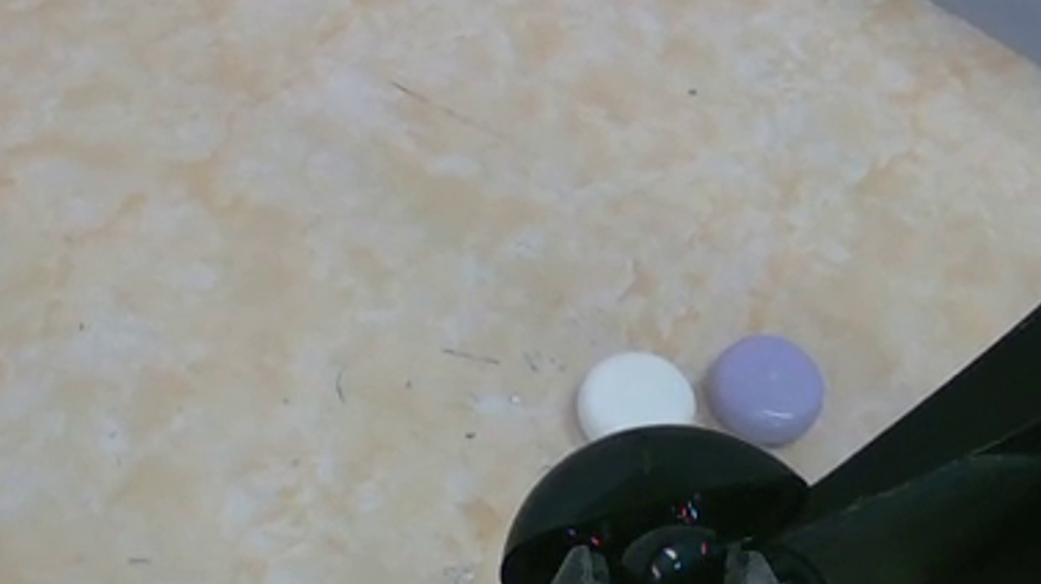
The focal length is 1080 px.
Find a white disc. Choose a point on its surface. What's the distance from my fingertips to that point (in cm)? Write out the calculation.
Where the fingertips would meet: pixel (673, 581), depth ≈ 14.9 cm
White disc: pixel (632, 387), depth ≈ 44.8 cm
Ahead = object depth − fingertip depth = 44.8 − 14.9 = 29.9 cm
Right of the fingertips ≈ -1.5 cm
Down from the fingertips ≈ -4.2 cm
Straight-line distance = √(ahead² + right² + down²) = √(29.9² + (-1.5)² + (-4.2)²) = 30.2 cm
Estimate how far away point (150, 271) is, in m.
0.458
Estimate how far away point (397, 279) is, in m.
0.477
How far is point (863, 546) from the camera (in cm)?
18.7
